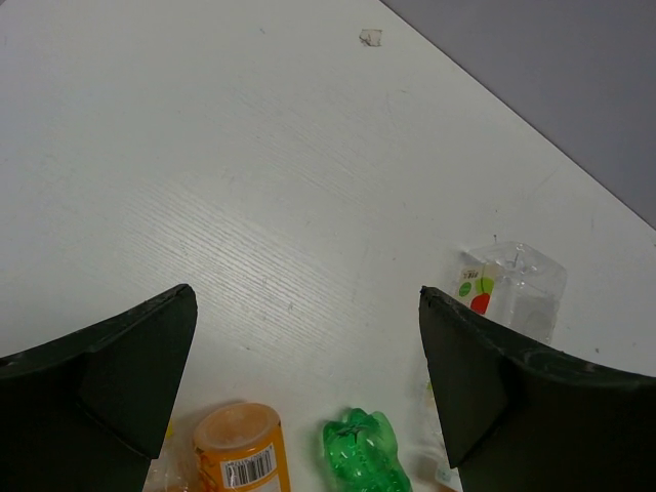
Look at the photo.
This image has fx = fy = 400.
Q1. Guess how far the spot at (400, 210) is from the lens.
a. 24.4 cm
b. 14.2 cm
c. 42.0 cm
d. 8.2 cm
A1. c

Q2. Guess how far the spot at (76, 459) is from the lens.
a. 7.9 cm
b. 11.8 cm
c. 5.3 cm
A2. a

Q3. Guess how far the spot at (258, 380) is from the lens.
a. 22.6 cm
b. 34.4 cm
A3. b

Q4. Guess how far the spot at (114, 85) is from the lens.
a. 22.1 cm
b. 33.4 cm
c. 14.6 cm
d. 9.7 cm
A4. b

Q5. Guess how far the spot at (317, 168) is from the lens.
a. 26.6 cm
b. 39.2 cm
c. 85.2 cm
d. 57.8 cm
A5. b

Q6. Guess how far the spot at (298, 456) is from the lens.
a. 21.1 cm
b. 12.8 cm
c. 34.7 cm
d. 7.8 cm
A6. c

